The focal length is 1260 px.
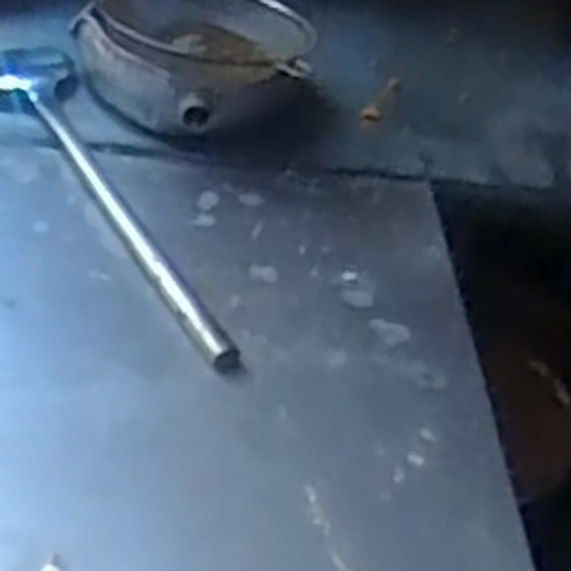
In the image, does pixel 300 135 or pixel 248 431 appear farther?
pixel 300 135

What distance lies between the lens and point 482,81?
1310 millimetres

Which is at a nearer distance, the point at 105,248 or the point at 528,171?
the point at 105,248

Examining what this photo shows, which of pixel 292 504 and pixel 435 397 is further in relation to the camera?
pixel 435 397

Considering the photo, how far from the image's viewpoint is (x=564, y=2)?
1365mm

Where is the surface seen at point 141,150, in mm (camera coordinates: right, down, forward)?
(-127, -119, 1104)

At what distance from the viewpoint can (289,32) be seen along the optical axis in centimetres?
118.5

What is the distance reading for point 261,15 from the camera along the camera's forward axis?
1218 mm

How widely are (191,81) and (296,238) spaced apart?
16.2cm

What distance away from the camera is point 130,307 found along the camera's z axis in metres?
0.944

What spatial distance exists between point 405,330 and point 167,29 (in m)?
0.410

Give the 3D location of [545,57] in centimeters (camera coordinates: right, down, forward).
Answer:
(27.0, -23.9, 134.2)

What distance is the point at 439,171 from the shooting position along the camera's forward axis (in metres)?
1.161

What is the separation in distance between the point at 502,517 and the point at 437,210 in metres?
0.347

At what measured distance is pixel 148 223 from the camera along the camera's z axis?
3.365ft

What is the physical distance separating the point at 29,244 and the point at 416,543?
1.263 feet

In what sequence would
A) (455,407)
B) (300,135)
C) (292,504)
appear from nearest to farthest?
(292,504) < (455,407) < (300,135)

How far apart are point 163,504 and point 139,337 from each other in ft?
0.498

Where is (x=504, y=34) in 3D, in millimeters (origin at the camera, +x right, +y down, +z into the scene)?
(232, -268, 1362)

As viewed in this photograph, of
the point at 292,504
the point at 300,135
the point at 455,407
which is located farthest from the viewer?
the point at 300,135

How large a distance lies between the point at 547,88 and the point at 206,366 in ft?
1.913

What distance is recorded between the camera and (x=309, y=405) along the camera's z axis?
893mm

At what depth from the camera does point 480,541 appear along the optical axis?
2.715 ft
